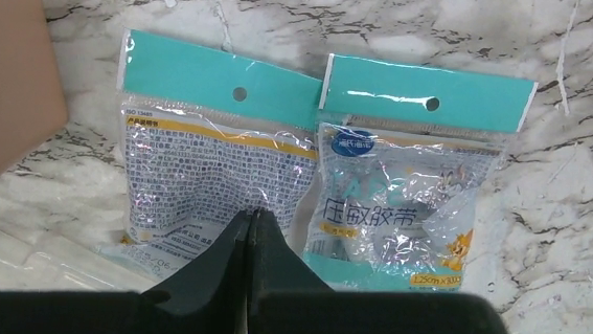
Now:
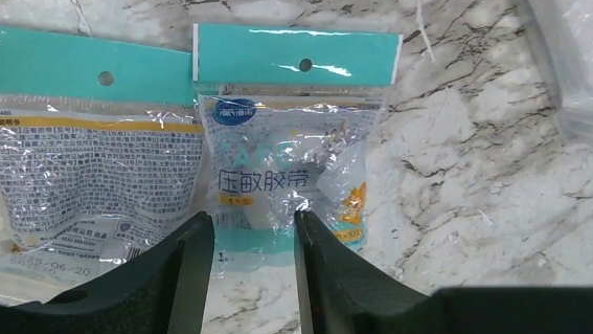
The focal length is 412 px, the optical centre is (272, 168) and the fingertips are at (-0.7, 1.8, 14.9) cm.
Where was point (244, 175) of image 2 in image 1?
[352, 208]
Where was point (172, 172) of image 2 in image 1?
[279, 191]
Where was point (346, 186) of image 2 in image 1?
[453, 231]
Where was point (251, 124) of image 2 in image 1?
[366, 156]
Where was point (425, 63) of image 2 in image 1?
[557, 115]
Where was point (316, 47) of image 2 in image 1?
[446, 87]
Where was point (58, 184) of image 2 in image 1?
[179, 186]
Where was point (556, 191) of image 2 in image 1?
out of view
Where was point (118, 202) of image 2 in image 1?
[227, 212]
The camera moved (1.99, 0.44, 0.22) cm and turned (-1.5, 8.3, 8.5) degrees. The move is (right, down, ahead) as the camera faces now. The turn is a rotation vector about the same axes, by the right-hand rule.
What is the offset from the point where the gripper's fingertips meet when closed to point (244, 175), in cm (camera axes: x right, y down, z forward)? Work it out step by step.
In image 1: (352, 208)
Lens distortion: small
With the camera's turn undone = (352, 208) rotated by (1.5, -8.3, -8.5) degrees = (296, 189)
Parallax in x = 296 - 244 = 52 px
Pixels from centre = 296 - 272 = 24 px
Depth = (focal length * move right - pixels from centre * move ahead) / parallax = (412 * 1.99 - 24 * 0.22) / 52 = (819.88 - 5.28) / 52 = 814.6 / 52 = 15.7 cm
Right of the camera = (x - centre x) * depth / focal length = (244 - 272) * 15.7 / 412 = -1.1 cm
Down from the camera = (y - centre y) * depth / focal length = (175 - 168) * 15.7 / 412 = 0.3 cm
Offset = (right, down, depth) - fingertips = (-1.1, 0.3, 15.7) - (-0.7, 1.8, 14.9) = (-0.4, -1.5, 0.8) cm
Would the fingertips close on that exact spot? no
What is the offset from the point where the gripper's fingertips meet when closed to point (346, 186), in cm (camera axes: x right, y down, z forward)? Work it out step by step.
In image 1: (453, 231)
Lens distortion: small
With the camera's turn undone = (453, 231) rotated by (1.5, -8.3, -8.5) degrees = (391, 195)
Parallax in x = 391 - 346 = 45 px
Pixels from centre = 391 - 272 = 119 px
Depth = (focal length * move right - pixels from centre * move ahead) / parallax = (412 * 1.99 - 119 * 0.22) / 45 = (819.88 - 26.18) / 45 = 793.7 / 45 = 17.6 cm
Right of the camera = (x - centre x) * depth / focal length = (346 - 272) * 17.6 / 412 = 3.2 cm
Down from the camera = (y - centre y) * depth / focal length = (186 - 168) * 17.6 / 412 = 0.8 cm
Offset = (right, down, depth) - fingertips = (3.2, 0.8, 17.6) - (-0.7, 1.8, 14.9) = (3.9, -1.0, 2.7) cm
Would the fingertips close on that exact spot? no
